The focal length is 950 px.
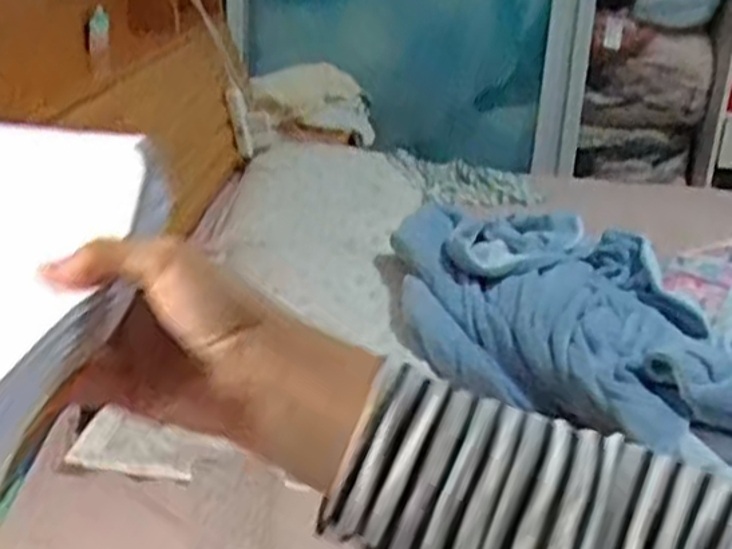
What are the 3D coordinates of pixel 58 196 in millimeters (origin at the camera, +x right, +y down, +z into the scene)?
(-141, -36, 438)

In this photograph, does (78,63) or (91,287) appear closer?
(91,287)

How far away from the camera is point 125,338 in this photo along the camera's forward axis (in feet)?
1.392

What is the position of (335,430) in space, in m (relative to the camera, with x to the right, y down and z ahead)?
(-0.013, 0.064, 0.392)

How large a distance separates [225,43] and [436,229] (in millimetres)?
1034

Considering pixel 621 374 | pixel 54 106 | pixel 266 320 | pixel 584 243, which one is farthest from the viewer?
pixel 54 106

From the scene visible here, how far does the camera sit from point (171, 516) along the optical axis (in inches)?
43.31

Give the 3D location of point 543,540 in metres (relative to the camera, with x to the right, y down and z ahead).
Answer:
(0.074, 0.110, 0.392)

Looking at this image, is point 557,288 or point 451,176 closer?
point 557,288

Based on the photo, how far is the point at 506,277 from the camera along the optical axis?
1557 millimetres

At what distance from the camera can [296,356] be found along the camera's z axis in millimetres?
398

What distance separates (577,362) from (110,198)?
3.364ft

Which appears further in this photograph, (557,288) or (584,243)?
(584,243)

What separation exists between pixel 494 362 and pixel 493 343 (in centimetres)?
4.1

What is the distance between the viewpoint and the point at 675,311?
161.7cm

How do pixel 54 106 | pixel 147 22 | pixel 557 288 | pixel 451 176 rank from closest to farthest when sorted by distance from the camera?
pixel 557 288
pixel 54 106
pixel 147 22
pixel 451 176

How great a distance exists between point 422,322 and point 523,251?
0.214 metres

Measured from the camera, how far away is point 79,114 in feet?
6.506

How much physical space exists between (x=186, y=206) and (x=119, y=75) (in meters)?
0.345

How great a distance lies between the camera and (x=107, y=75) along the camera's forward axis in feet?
6.598

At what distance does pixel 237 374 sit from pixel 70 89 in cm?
169.4

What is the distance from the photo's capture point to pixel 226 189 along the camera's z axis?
233.0 cm

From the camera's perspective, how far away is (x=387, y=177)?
2.270 m
